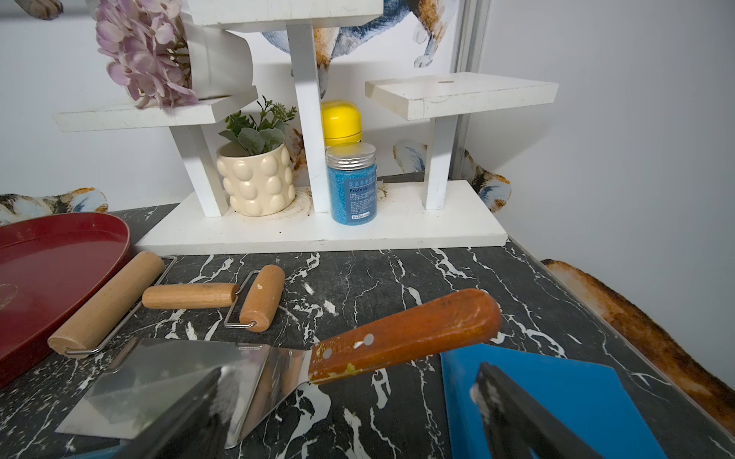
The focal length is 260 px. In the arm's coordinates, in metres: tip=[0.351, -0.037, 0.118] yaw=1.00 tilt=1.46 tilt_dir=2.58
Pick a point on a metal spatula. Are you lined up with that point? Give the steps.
Metal spatula: at (157, 368)
Where the gripper would land if lowered straight down: below the picture
Offset right in the picture: about -0.176 m
Offset up in the picture: about 0.070 m
Picture right, in the arm's axes = (cos(yaw), sin(yaw)) = (cos(1.00), sin(1.00)) = (0.540, 0.841)
Picture up, in the arm's axes = (-sin(yaw), cos(yaw)) = (-0.841, 0.540)
Move = offset right * picture right + offset up * picture up = -0.176 * (0.540, 0.841) + 0.070 * (-0.841, 0.540) = (-0.154, -0.110) m
Goal = tip + move = (0.351, -0.037) + (-0.154, -0.110) = (0.197, -0.147) m
Distance to move = sqrt((-0.154)^2 + (-0.110)^2) = 0.189 m
Lined up (within 0.02 m)? 0.189 >= 0.02, so no
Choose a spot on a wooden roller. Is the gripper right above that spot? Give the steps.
Wooden roller: at (82, 332)
Where the gripper would land if lowered straight down: below the picture
Offset right in the picture: about -0.246 m
Offset up in the picture: about 0.089 m
Picture right, in the arm's axes = (cos(yaw), sin(yaw)) = (cos(1.00), sin(1.00)) = (0.540, 0.841)
Picture up, in the arm's axes = (-sin(yaw), cos(yaw)) = (-0.841, 0.540)
Move = offset right * picture right + offset up * picture up = -0.246 * (0.540, 0.841) + 0.089 * (-0.841, 0.540) = (-0.208, -0.159) m
Goal = tip + move = (0.351, -0.037) + (-0.208, -0.159) = (0.143, -0.196) m
Distance to move = sqrt((-0.208)^2 + (-0.159)^2) = 0.262 m
Lined up (within 0.02 m)? 0.262 >= 0.02, so no
